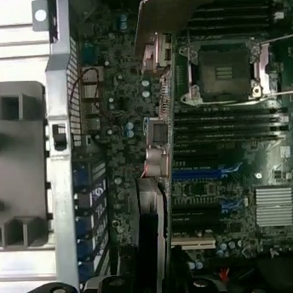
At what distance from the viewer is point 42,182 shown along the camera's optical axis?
41.5 cm

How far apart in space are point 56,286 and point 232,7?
373 millimetres

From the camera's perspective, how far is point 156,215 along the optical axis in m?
0.14

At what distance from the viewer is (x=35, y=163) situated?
1.360 feet

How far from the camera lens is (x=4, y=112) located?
14.93 inches

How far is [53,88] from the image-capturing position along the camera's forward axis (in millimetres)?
247

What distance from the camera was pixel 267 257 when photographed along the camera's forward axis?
1.266 feet

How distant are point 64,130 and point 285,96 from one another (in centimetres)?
26.8

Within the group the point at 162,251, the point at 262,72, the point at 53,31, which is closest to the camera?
the point at 162,251

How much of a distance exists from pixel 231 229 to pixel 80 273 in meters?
0.20

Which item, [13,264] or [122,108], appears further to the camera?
[13,264]

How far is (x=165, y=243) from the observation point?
0.13 meters

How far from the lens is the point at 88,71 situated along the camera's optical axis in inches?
14.44

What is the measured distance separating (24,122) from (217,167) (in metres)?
0.24

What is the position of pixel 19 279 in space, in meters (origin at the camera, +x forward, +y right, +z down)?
(0.421, -0.164, 0.172)

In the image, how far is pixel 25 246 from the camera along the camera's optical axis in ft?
1.24

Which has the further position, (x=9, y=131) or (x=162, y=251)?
(x=9, y=131)

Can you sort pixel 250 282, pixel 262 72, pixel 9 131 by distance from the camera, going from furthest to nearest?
pixel 9 131 > pixel 262 72 > pixel 250 282

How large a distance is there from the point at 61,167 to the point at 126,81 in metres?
0.18

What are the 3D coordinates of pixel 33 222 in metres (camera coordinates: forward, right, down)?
(0.396, -0.136, 0.092)

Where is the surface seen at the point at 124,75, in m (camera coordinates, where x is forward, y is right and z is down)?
(0.395, -0.026, -0.083)

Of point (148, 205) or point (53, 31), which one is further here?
point (53, 31)

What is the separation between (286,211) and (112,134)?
8.74 inches
